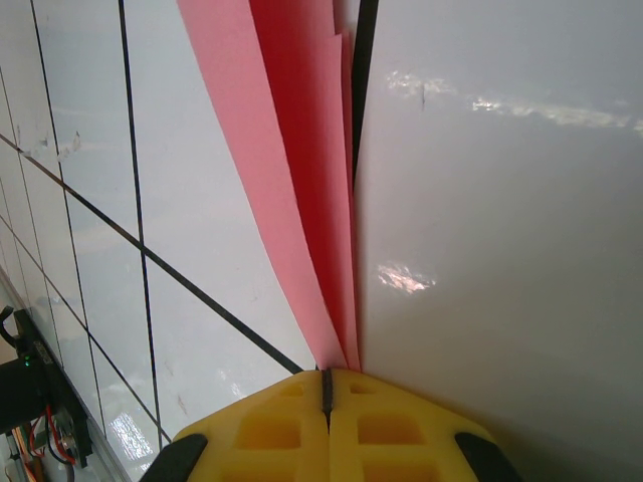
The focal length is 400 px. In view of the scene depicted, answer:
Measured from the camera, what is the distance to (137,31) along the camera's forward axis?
0.400 ft

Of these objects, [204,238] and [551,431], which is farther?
[204,238]

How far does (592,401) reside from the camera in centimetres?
5.6

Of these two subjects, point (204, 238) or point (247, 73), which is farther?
point (204, 238)

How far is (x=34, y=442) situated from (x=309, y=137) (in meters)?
0.48

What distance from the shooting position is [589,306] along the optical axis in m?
0.05

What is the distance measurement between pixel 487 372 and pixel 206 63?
0.09m

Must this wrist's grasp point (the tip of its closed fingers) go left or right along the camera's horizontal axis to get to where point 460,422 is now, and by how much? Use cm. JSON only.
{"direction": "right", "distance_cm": 2.1}

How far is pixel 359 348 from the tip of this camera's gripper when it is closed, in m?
0.01

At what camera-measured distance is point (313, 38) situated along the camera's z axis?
0.07 metres

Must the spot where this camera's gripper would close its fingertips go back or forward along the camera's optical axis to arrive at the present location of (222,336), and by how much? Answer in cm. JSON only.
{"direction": "forward", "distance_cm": 3.7}

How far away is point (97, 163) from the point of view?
0.566ft

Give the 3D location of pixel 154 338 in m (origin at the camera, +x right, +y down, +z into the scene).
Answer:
(-0.074, 0.042, 0.175)

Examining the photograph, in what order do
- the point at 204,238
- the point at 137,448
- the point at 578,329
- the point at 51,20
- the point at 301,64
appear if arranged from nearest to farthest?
1. the point at 578,329
2. the point at 301,64
3. the point at 204,238
4. the point at 51,20
5. the point at 137,448

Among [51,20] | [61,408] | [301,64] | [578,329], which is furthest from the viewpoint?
[61,408]

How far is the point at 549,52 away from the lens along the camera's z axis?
0.05 metres

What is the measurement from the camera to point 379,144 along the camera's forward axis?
7.1 cm

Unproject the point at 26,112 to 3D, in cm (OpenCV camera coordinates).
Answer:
(-17.9, -8.0, 23.9)

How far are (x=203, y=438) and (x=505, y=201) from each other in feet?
0.20

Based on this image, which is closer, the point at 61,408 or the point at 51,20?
the point at 51,20

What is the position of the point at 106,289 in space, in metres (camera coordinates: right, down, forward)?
(-0.113, 0.023, 0.208)

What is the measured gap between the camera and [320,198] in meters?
0.08

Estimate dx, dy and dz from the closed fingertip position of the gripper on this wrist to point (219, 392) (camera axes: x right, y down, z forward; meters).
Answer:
(-0.038, 0.018, 0.048)

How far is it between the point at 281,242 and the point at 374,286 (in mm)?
26

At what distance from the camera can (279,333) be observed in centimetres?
10.6

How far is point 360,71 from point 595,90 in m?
0.04

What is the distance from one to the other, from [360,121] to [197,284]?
3.36 inches
